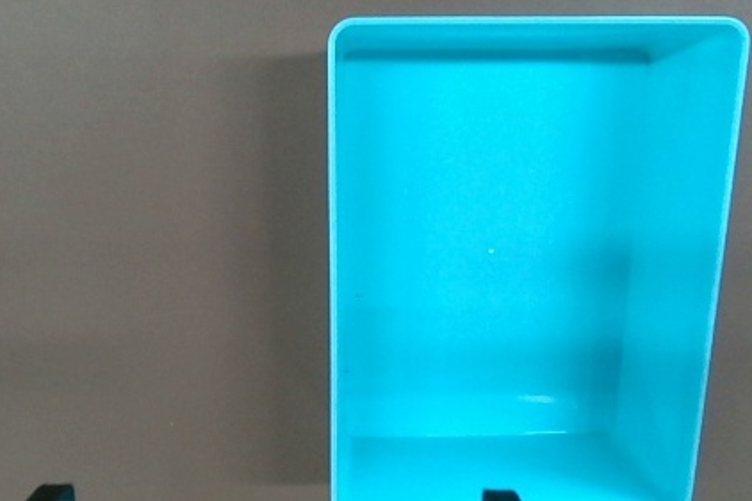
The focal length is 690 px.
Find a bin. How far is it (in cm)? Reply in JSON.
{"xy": [531, 271], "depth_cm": 51.5}
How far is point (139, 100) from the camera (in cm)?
48.6
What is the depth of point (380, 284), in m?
0.52
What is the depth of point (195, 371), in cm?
53.0
